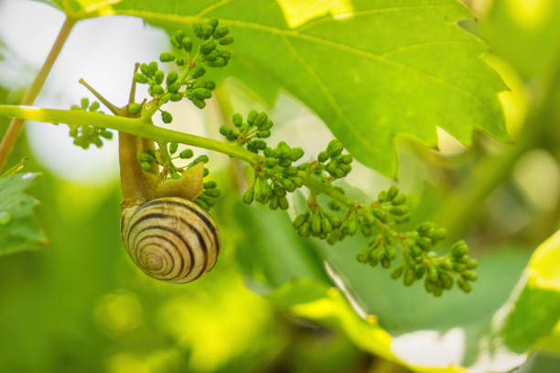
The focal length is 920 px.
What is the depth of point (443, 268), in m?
0.191
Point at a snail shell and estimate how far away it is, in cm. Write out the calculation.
Pixel: (169, 237)
Endpoints: (121, 214), (216, 259)
Apparent span = sqrt((216 - 121)^2 + (259 - 214)^2) = 105 px
True span ≈ 2.1 cm
Distance from the camera = focal length * true span / apparent span = 920 * 2.1 / 105 = 18.4 cm
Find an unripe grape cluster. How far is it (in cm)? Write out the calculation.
Pixel: (287, 172)
Endpoints: (134, 76), (471, 288)
Apparent span = sqrt((471 - 134)^2 + (288 - 76)^2) = 398 px
True span ≈ 7.8 cm
Distance from the camera = focal length * true span / apparent span = 920 * 7.8 / 398 = 18.0 cm
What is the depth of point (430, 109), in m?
0.203
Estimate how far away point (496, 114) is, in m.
0.197
